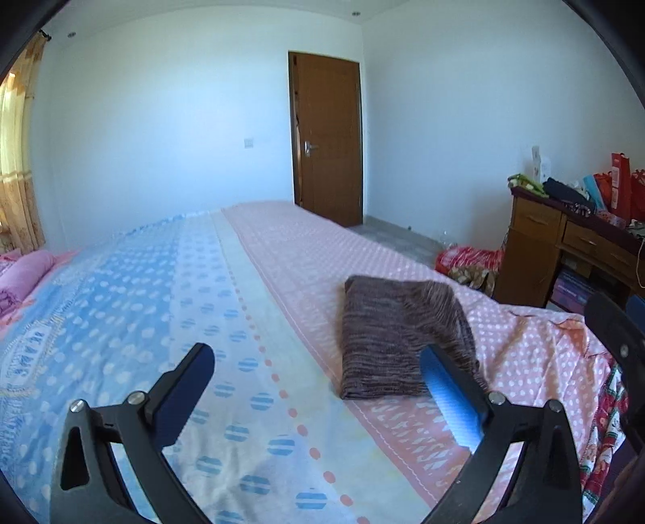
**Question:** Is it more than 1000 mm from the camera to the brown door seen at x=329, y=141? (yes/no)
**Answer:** yes

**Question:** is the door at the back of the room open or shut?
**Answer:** the door is shut.

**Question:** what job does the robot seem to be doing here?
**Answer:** handling or folding clothes

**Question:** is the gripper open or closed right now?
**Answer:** the gripper is open.

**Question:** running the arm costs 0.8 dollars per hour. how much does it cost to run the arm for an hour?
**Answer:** it costs 0.8 dollars per hour.

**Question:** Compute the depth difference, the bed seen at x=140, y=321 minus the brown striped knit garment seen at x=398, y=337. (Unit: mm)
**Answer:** Around 89 mm deeper.

